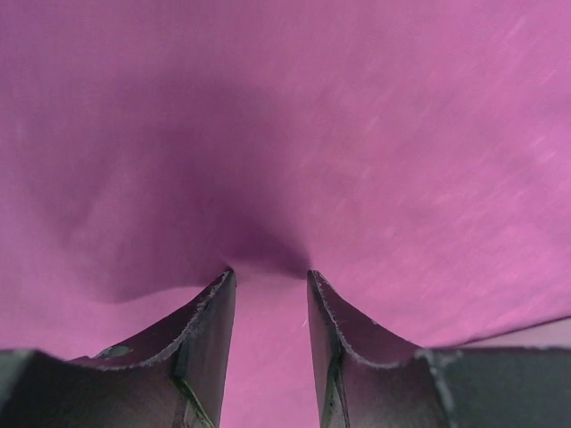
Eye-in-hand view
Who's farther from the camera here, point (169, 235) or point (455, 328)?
point (455, 328)
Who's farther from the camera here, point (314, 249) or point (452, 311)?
point (452, 311)
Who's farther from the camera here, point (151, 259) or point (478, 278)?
point (478, 278)
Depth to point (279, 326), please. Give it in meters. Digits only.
0.179
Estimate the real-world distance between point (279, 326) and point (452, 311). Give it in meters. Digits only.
0.105
